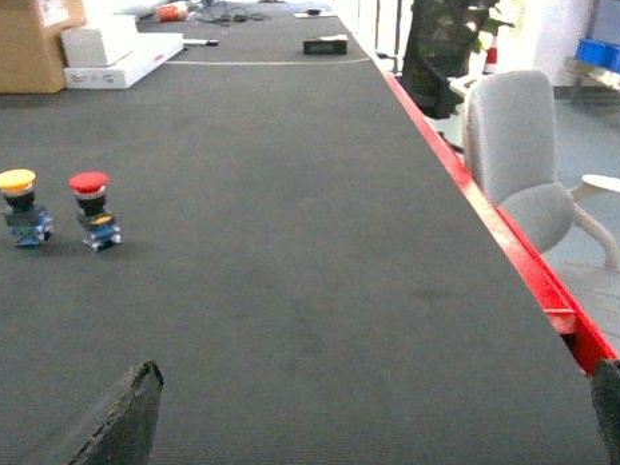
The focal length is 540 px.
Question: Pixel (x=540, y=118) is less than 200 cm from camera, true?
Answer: Yes.

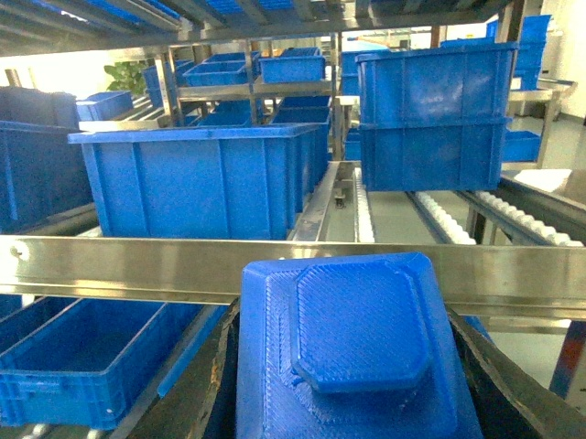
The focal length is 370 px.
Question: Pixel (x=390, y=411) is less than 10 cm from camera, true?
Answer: Yes.

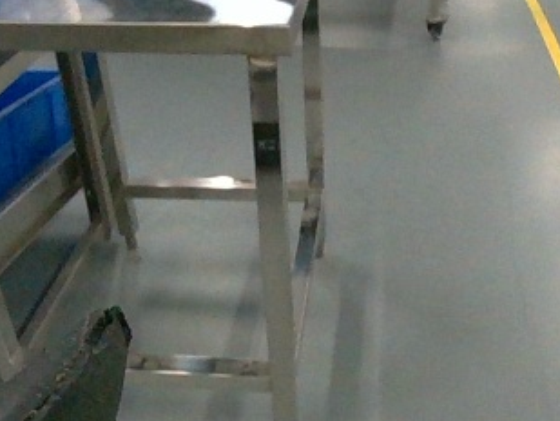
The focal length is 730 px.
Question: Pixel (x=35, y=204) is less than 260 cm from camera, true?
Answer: Yes.

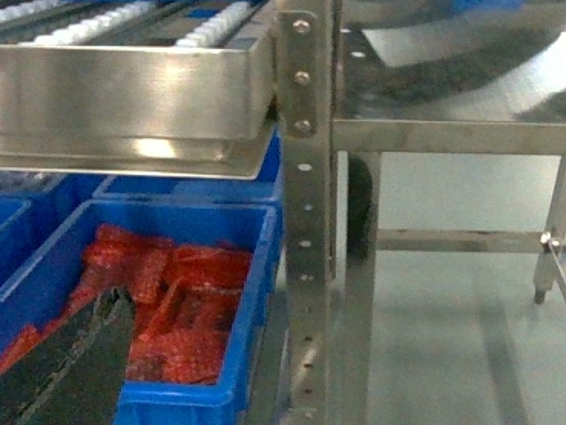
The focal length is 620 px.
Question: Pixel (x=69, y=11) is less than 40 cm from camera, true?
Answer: No.

